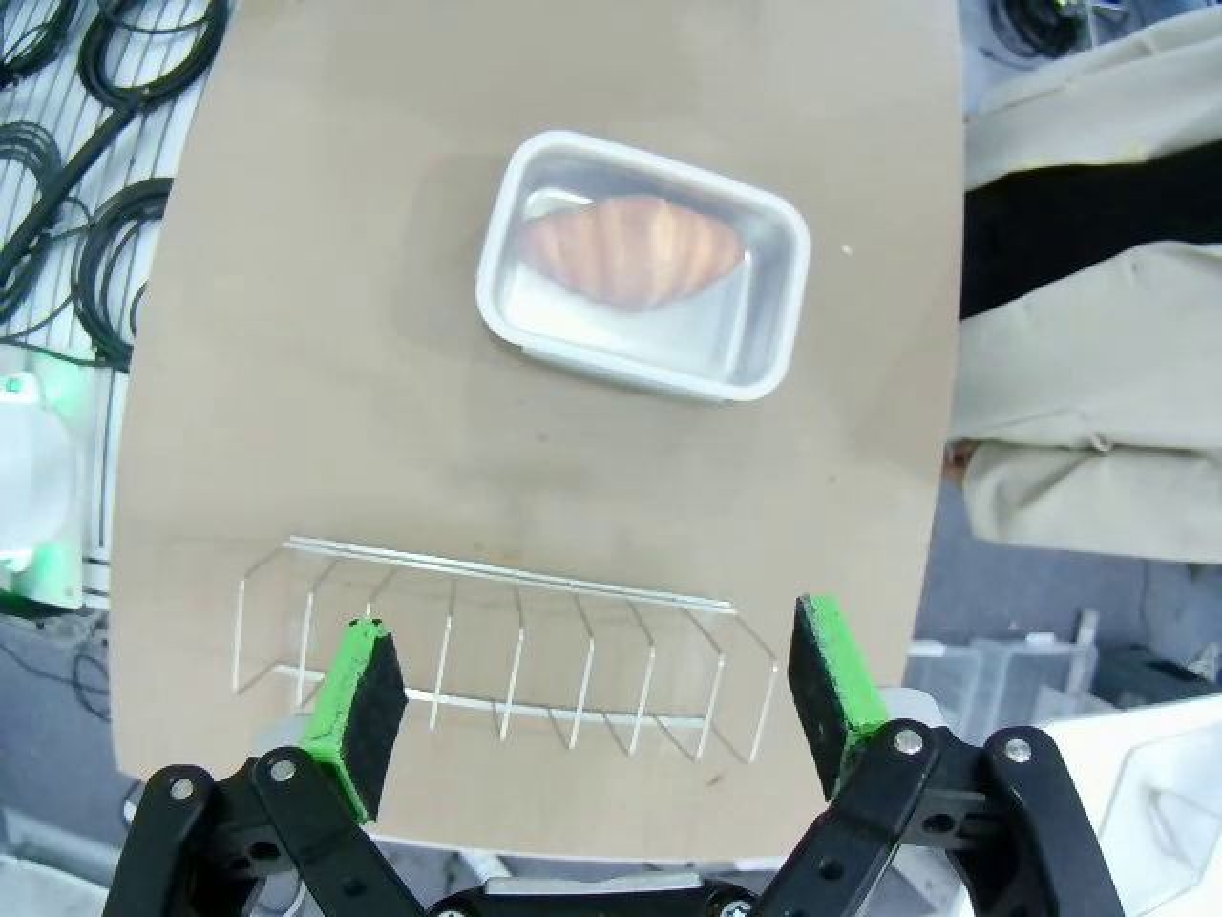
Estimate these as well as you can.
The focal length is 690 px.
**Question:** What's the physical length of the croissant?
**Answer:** 5.6 inches

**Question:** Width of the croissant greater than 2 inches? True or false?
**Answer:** true

